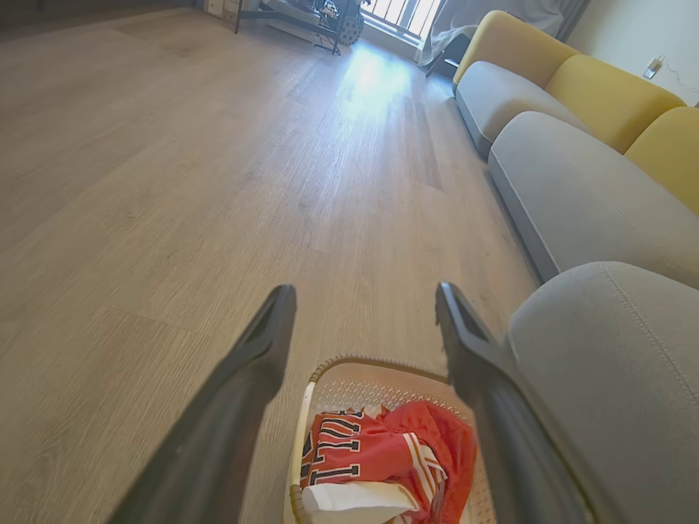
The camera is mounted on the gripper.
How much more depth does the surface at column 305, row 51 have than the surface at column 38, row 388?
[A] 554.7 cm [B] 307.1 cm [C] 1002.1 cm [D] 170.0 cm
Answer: [D] 170.0 cm
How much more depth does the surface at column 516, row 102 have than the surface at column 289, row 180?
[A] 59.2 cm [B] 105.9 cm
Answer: [A] 59.2 cm
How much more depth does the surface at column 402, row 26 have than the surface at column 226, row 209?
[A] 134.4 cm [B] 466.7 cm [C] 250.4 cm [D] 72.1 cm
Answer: [C] 250.4 cm
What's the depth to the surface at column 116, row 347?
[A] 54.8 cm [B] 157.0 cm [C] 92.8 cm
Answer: [A] 54.8 cm
